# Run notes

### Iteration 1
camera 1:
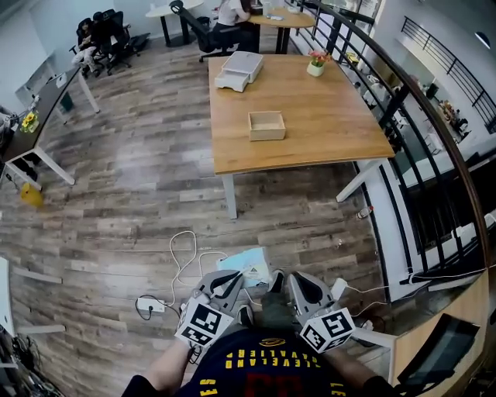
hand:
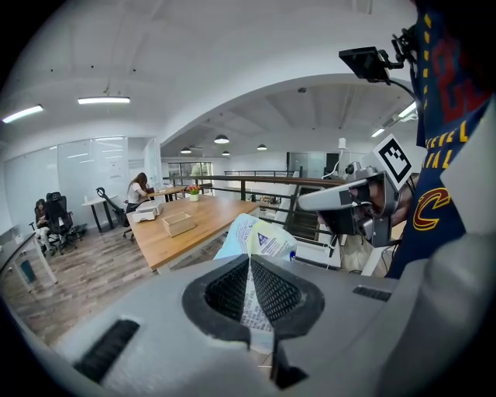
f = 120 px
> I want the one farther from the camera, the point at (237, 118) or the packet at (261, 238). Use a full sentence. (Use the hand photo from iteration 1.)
Given the point at (237, 118) and the packet at (261, 238), the farther one from the lens is the point at (237, 118).

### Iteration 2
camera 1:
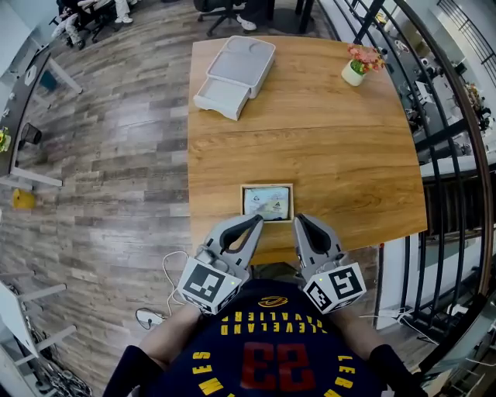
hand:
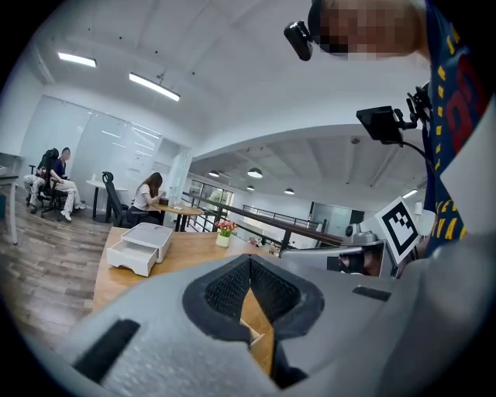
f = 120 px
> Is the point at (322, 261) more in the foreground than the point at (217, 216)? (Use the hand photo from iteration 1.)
No
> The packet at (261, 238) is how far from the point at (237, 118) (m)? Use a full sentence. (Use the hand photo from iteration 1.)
The segment joining the point at (237, 118) and the packet at (261, 238) has a length of 5.8 m.
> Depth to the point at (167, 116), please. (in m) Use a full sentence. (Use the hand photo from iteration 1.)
Looking through the camera, the point at (167, 116) is about 2.8 m away.
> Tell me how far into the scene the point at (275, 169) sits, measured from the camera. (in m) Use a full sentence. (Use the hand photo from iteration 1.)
From where the picture was taken, the point at (275, 169) is about 6.8 m away.
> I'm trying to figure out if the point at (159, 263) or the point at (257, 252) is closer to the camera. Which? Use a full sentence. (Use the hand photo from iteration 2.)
Measured from the camera, the closer of the point at (159, 263) and the point at (257, 252) is the point at (159, 263).
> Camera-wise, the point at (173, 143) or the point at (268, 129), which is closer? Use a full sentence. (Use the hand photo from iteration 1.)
From the camera's viewpoint, the closer of the point at (173, 143) and the point at (268, 129) is the point at (173, 143).
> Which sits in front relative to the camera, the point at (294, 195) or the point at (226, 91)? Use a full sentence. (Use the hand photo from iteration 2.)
Depth-wise, of the point at (294, 195) and the point at (226, 91), the nearer is the point at (226, 91).
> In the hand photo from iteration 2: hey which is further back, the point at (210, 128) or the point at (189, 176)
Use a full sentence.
Looking at the point at (210, 128) and the point at (189, 176), the one further back is the point at (189, 176).
